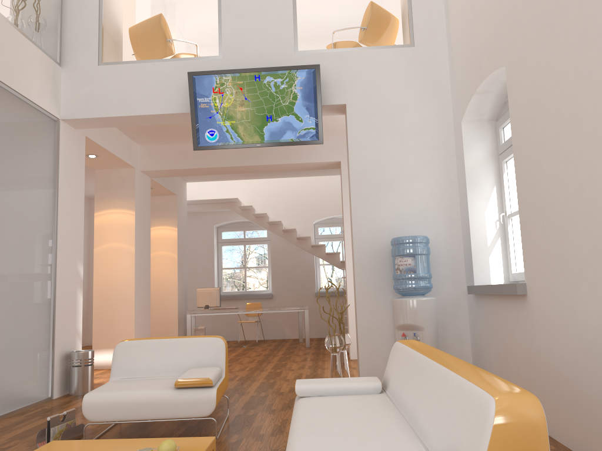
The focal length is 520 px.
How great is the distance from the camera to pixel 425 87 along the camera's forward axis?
220 inches

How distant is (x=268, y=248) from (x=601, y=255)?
9849mm

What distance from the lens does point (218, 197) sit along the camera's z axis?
12112 millimetres

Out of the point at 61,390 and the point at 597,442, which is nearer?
the point at 597,442

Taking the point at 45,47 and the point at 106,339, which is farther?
the point at 106,339

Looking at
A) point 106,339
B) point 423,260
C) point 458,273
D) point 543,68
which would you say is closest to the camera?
point 543,68

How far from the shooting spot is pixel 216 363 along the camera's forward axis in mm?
4194

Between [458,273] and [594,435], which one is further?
[458,273]

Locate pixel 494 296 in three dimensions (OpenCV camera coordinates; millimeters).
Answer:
(1635, 600, 4415)

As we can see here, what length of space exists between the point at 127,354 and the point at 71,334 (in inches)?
77.1

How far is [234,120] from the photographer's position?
5.51 metres

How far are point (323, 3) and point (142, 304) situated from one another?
16.7ft

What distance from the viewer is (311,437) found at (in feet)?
7.36

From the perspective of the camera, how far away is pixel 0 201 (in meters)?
4.67

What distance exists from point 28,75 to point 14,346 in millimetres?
2625

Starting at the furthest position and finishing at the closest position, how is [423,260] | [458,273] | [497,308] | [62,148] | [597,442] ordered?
[62,148] > [458,273] > [423,260] > [497,308] > [597,442]

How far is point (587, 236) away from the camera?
279 centimetres

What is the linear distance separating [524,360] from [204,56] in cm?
442

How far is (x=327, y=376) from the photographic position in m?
6.15

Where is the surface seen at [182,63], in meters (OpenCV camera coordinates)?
(-1.31, -1.80, 5.77)

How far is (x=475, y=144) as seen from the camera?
5.17 m

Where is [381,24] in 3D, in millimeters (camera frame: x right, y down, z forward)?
(888, -2212, 5727)

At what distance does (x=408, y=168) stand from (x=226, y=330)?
293 inches
